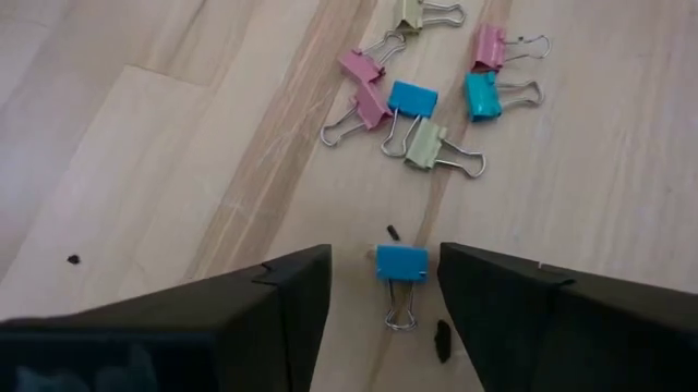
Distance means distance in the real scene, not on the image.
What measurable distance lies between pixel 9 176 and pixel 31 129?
0.016 m

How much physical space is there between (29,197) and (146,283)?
0.046 m

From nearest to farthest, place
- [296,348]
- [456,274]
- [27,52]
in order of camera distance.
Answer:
[296,348], [456,274], [27,52]

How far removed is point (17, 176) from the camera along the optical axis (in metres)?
0.108

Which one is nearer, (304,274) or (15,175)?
(304,274)

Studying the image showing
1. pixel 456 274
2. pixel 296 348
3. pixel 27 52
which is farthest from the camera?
pixel 27 52

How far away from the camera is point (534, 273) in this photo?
6.9 cm

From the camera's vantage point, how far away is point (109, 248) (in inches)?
4.12

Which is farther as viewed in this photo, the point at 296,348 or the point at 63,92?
the point at 63,92

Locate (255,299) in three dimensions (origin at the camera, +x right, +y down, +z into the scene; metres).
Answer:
(-0.014, 0.015, 0.051)

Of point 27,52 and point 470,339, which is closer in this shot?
point 470,339

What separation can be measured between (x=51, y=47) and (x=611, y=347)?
0.166 meters

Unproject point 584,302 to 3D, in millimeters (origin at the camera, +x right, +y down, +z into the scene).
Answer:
(36, 16, 54)

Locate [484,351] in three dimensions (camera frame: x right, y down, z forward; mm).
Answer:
(30, 35, 80)

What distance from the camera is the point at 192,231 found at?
0.348 ft

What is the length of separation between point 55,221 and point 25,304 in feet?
0.082

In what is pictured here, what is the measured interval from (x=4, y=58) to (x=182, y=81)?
59mm

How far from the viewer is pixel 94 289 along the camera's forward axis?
0.338ft

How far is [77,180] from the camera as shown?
0.354ft

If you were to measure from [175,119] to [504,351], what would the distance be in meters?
0.110

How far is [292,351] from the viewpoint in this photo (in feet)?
0.215

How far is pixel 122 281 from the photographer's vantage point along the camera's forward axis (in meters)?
0.103

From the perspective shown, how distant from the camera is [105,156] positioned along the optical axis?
0.109m
